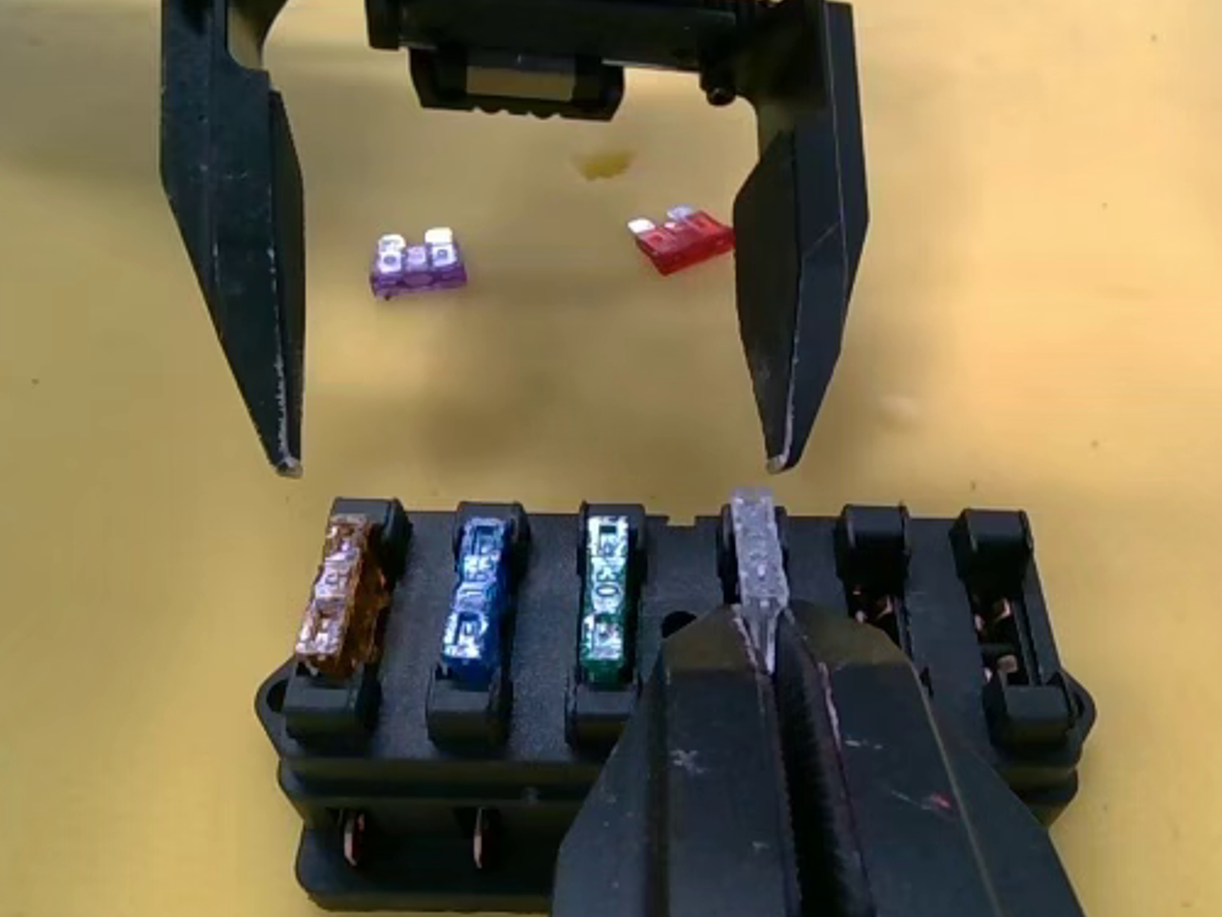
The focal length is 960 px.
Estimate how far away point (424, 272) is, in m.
0.181
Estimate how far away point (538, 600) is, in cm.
12.3
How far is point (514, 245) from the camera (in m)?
0.191
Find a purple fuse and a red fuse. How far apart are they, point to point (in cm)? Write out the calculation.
Purple fuse: pixel (402, 267), depth ~ 18.2 cm
Red fuse: pixel (690, 238), depth ~ 19.1 cm
Offset across the image ~ 5.6 cm
Depth offset = 19.1 - 18.2 = 0.9 cm
Straight-line distance = sqrt(offset across the image**2 + depth offset**2) = sqrt(5.6**2 + 0.9**2) = 5.7 cm
